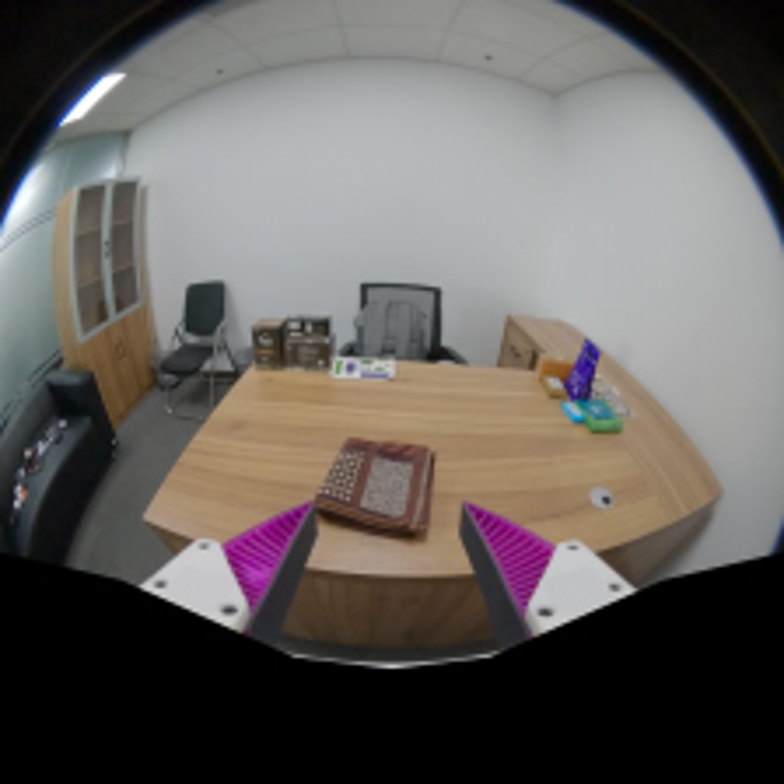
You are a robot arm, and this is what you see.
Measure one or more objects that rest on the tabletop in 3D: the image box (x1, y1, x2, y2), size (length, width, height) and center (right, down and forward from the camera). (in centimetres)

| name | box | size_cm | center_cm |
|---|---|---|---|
| brown patterned folded cloth | [315, 438, 434, 536] | [18.5, 16.5, 5.3] | [-2.0, 16.6, 52.0] |

